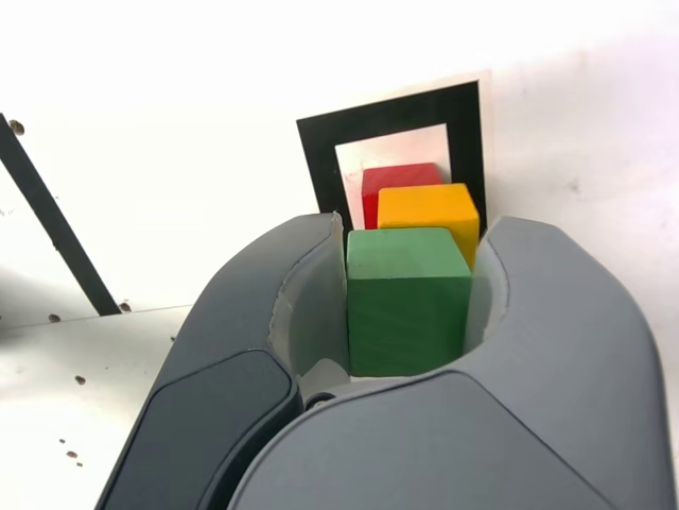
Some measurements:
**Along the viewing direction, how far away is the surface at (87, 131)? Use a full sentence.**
The distance between the lens and the surface at (87, 131) is 24.3cm.

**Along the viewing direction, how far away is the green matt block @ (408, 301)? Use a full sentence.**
The distance between the lens and the green matt block @ (408, 301) is 12.5cm.

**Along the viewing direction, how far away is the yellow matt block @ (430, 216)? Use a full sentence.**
The distance between the lens and the yellow matt block @ (430, 216) is 16.8cm.

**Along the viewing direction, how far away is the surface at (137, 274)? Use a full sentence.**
The distance between the lens and the surface at (137, 274) is 29.2cm.

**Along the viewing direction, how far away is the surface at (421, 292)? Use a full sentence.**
The distance between the lens and the surface at (421, 292) is 12.4cm.

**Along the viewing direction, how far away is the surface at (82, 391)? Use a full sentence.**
The distance between the lens and the surface at (82, 391) is 36.1cm.

